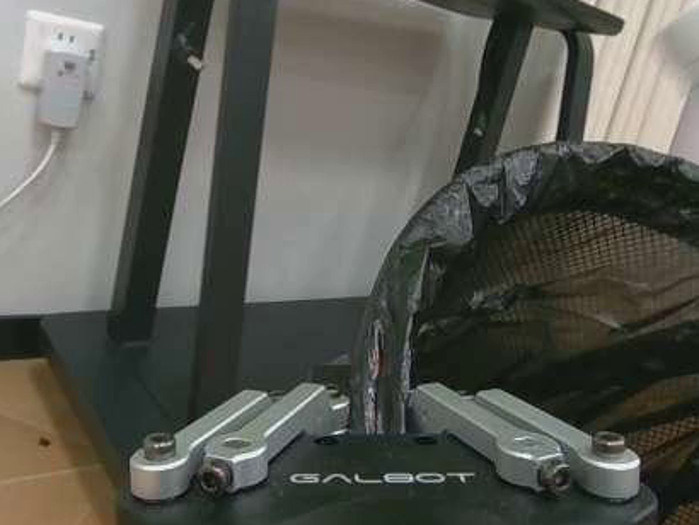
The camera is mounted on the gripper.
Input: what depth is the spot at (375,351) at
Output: 7.7 in
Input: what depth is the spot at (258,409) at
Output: 6.6 in
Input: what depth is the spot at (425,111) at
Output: 43.1 in
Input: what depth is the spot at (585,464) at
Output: 5.2 in
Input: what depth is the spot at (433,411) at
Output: 6.8 in
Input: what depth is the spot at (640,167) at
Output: 9.9 in
